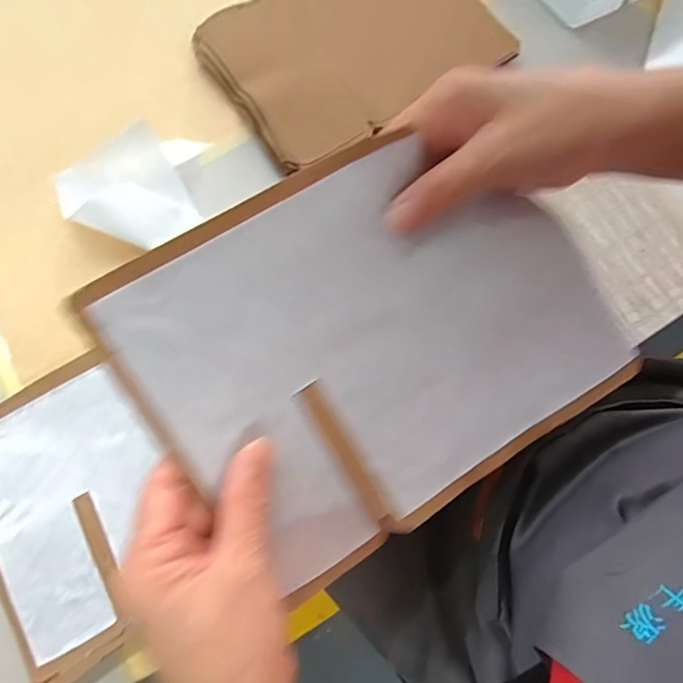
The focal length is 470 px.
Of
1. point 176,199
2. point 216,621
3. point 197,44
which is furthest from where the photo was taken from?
point 197,44

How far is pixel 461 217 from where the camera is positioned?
260mm

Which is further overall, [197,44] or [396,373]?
[197,44]

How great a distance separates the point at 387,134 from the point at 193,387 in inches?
6.28

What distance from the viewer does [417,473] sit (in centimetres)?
26.0

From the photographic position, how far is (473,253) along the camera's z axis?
0.269 metres

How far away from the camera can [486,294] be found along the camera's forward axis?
0.902 feet

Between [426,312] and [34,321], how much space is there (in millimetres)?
333

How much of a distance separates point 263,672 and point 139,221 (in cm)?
35.1

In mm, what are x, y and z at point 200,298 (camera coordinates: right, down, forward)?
(-66, -20, 218)

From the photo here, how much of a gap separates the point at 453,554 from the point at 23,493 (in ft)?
1.196

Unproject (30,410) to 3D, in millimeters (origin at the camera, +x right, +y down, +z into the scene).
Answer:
(-245, 55, 358)

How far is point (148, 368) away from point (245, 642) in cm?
12.4

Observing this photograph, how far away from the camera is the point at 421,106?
0.785 feet

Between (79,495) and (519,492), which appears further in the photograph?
(519,492)

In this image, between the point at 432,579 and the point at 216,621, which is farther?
the point at 432,579

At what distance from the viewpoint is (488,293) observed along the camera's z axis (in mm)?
275

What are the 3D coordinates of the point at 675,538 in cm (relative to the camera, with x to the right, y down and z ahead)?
(18.4, 10.9, 26.0)

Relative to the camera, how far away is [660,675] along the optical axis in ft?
0.680

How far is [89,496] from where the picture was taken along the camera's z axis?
1.113 ft

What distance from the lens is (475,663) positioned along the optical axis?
381 millimetres

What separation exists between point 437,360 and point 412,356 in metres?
0.015

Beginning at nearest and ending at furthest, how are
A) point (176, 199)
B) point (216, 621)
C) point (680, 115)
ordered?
1. point (216, 621)
2. point (680, 115)
3. point (176, 199)
